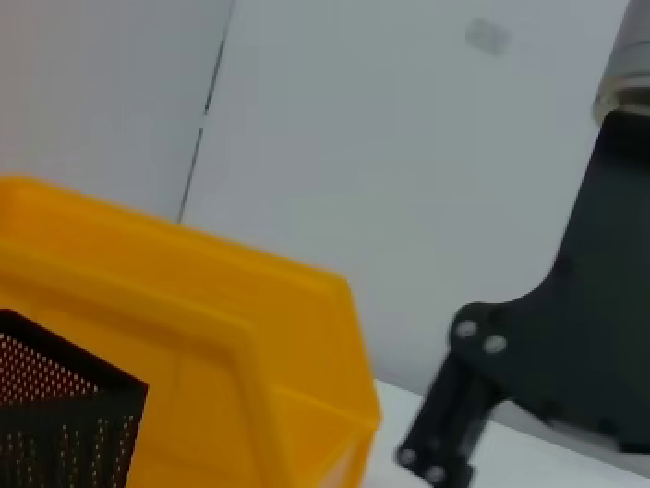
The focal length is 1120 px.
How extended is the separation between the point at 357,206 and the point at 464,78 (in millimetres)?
126

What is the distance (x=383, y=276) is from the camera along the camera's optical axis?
0.861m

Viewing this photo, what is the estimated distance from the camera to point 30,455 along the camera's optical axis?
1.031 ft

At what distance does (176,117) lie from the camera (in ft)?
2.756

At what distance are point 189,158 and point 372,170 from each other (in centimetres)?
14.6

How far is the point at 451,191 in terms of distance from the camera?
0.839m

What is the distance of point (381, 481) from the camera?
2.069 ft

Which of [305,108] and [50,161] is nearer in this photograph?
[50,161]

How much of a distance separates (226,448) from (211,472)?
0.012 meters

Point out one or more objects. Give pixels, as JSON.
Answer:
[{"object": "trash can", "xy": [154, 392]}]

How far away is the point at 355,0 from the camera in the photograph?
0.844 m

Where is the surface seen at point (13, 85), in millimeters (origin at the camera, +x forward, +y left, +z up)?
(635, 176, 90)

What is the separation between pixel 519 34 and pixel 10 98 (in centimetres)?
37.1

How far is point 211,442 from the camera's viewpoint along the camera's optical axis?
419mm

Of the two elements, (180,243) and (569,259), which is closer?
(569,259)

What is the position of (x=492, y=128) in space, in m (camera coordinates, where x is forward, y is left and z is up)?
(0.826, -0.122, 0.085)

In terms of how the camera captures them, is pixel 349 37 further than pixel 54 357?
Yes

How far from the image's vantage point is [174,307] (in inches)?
16.22
